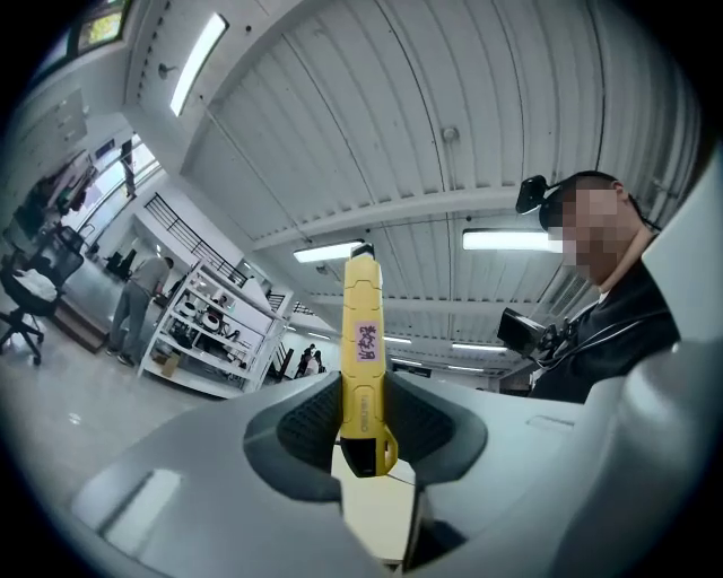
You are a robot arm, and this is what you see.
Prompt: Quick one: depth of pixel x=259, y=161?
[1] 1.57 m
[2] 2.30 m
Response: 1

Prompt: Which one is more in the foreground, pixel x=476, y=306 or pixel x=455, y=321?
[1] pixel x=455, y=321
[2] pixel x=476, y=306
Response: 2

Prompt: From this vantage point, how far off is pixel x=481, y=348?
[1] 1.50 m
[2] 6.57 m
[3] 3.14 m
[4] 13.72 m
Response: 3

